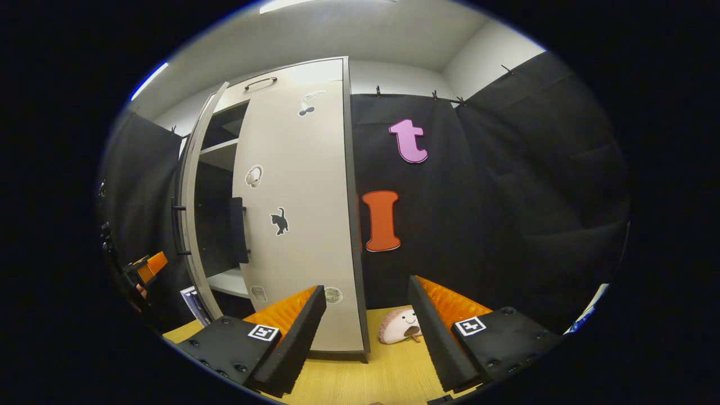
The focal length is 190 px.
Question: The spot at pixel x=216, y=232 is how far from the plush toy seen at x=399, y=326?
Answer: 823 mm

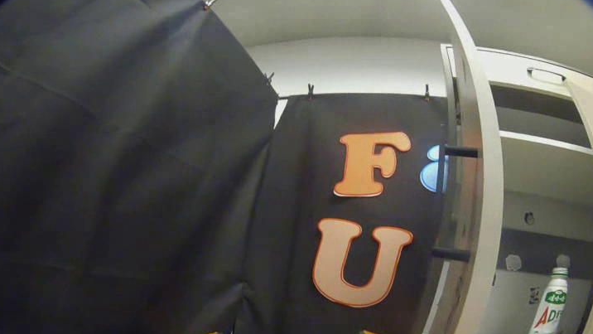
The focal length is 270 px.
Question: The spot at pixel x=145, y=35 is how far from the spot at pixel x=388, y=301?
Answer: 1136 mm

